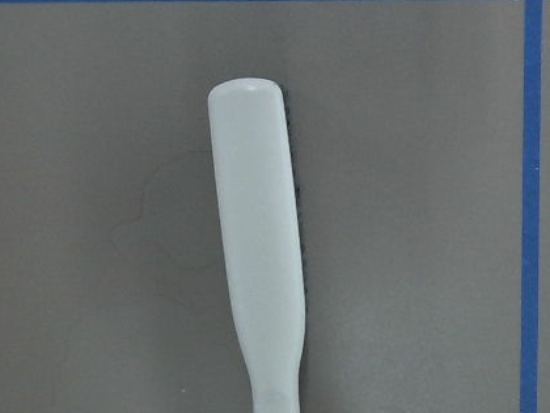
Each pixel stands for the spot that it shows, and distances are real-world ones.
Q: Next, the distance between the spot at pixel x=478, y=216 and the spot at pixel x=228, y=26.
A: about 18.4 cm
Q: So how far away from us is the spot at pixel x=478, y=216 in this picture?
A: about 34.7 cm
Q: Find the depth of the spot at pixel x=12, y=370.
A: about 38.9 cm
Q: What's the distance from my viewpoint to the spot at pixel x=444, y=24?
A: about 33.9 cm
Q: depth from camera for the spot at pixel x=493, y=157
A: about 34.3 cm
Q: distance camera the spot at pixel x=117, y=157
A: about 37.1 cm
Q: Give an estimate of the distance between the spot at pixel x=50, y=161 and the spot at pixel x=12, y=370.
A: about 12.9 cm
